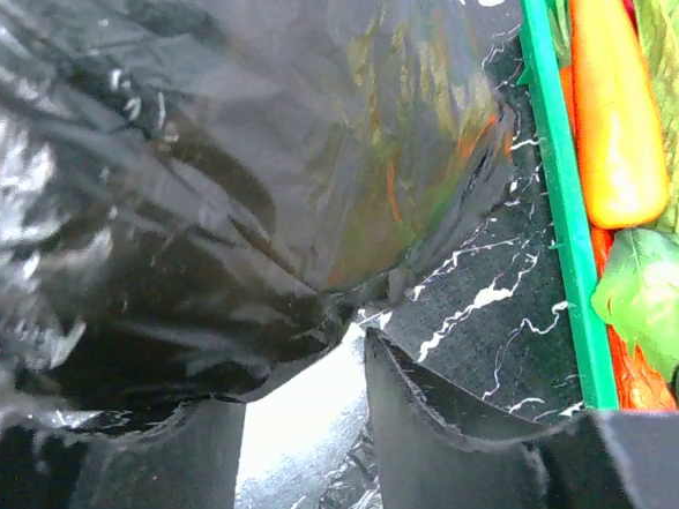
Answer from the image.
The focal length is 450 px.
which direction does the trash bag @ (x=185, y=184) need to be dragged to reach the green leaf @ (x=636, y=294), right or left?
right

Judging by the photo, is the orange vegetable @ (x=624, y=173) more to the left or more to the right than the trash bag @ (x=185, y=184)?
right

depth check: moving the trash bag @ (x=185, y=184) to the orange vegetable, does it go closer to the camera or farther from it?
farther

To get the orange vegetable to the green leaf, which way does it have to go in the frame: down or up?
down

